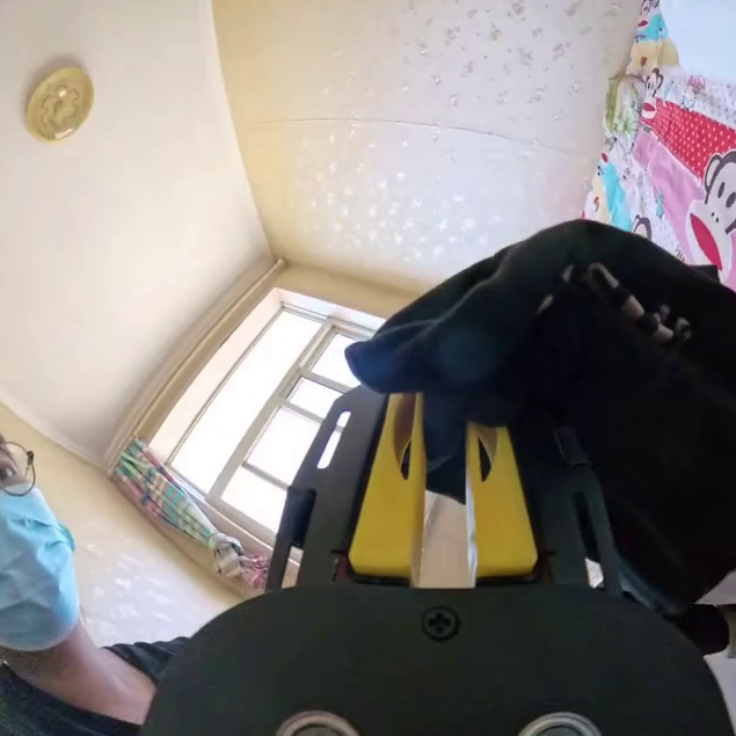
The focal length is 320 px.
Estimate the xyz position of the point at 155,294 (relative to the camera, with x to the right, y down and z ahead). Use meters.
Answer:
(-1.424, -0.471, 1.928)

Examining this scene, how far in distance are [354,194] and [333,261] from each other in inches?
25.72

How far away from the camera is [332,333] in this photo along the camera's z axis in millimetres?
2527

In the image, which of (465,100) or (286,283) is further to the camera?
(286,283)

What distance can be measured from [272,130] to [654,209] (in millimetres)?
2113

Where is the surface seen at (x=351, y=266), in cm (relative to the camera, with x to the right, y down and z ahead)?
(-13.7, -75.8, 238.6)

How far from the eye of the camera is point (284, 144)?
178.4 centimetres

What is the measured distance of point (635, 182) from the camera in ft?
1.903

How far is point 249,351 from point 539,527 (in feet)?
8.730

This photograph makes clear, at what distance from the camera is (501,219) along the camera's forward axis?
154.0 centimetres

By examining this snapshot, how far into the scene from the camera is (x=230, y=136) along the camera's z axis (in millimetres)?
1808

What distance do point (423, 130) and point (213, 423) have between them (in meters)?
2.237

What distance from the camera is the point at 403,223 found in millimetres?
1870

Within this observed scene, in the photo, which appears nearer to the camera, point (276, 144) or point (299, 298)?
point (276, 144)

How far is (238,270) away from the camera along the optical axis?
8.132 ft

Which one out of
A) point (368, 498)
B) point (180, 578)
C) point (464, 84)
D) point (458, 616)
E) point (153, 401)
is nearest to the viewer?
point (458, 616)

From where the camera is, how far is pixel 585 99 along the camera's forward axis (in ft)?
2.831

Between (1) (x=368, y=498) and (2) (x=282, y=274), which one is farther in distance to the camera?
(2) (x=282, y=274)

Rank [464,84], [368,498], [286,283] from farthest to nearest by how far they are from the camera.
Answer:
[286,283] > [464,84] > [368,498]

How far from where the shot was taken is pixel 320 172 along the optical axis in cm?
184.6

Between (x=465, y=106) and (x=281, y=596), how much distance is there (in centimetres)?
173.6

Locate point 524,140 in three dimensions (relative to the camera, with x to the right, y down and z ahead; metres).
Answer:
(0.664, -1.062, 1.162)

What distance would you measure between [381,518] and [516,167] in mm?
1720
